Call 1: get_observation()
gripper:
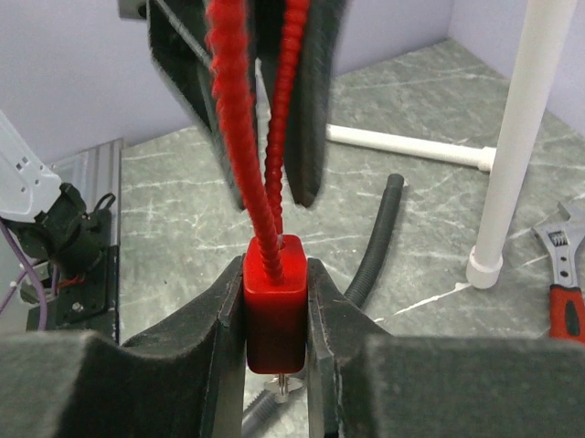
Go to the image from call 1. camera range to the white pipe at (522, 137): 29.2 cm
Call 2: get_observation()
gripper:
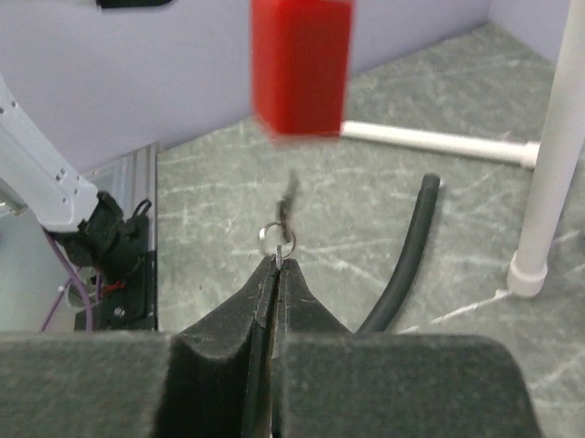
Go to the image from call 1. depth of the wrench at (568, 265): 44.6 cm
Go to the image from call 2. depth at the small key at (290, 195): 60.0 cm
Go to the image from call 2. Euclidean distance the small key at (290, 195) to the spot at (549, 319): 36.1 cm
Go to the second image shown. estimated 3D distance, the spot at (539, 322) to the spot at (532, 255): 9.0 cm
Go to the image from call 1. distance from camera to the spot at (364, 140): 63.3 cm
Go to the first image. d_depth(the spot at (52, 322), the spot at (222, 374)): 44.4 cm
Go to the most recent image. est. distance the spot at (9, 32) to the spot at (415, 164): 65.3 cm
